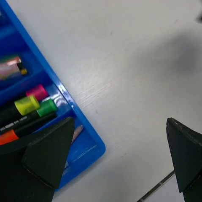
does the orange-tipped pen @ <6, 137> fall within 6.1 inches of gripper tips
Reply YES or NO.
NO
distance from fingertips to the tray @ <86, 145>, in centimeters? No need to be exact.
21
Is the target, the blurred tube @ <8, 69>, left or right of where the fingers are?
left
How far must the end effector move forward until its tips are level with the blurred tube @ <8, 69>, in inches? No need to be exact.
5
